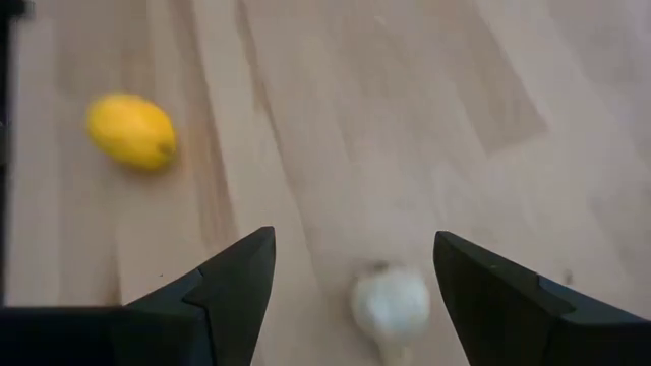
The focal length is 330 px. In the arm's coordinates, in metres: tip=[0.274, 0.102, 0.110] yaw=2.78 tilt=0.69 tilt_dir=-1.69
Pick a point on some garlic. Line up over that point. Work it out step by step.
Garlic: at (392, 303)
Where the gripper would land: (378, 266)
Offset right in the picture ≈ 0.008 m
Offset up in the picture ≈ -0.022 m
Picture right, in the arm's axes = (cos(yaw), sin(yaw)) = (cos(2.78), sin(2.78)) = (-0.935, 0.354)
Picture up, in the arm's axes = (-sin(yaw), cos(yaw)) = (-0.354, -0.935)
Move = offset right * picture right + offset up * picture up = 0.008 * (-0.935, 0.354) + (-0.022) * (-0.354, -0.935) = (0.000, 0.023) m
New position = tip + move = (0.274, 0.102) + (0.000, 0.023) = (0.274, 0.125) m
Length of the move = sqrt(0.000^2 + 0.023^2) = 0.023 m
Lined up already (within 0.02 m)? 0.023 >= 0.02, so no
